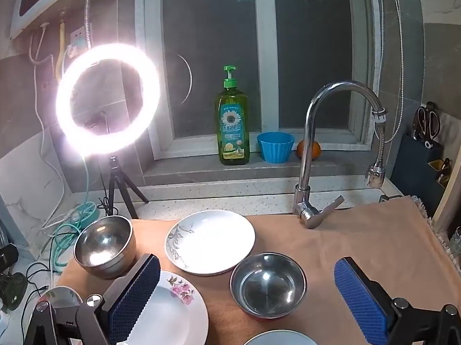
(1) the light blue bowl at column 270, row 147 how wide
[centimetres] Round it. Reply in plain English.
Solution: The real width of the light blue bowl at column 270, row 147 is roughly 9 centimeters.
(2) The plain white oval dish at column 209, row 241 is how far from the light blue bowl at column 270, row 147? [centimetres] Round it. Reply in plain English.
Solution: Straight-line distance, the light blue bowl at column 270, row 147 to the plain white oval dish at column 209, row 241: 31 centimeters.
(3) please estimate depth for the plain white oval dish at column 209, row 241
[centimetres] Round it. Reply in plain English.
Solution: Measured from the camera, the plain white oval dish at column 209, row 241 is 43 centimeters away.
(4) Need the closer of the light blue bowl at column 270, row 147 and the large brushed-steel bowl at column 104, row 251 to the camera. Reply in plain English.
Solution: Looking at the light blue bowl at column 270, row 147 and the large brushed-steel bowl at column 104, row 251, the camera sits closer to the large brushed-steel bowl.
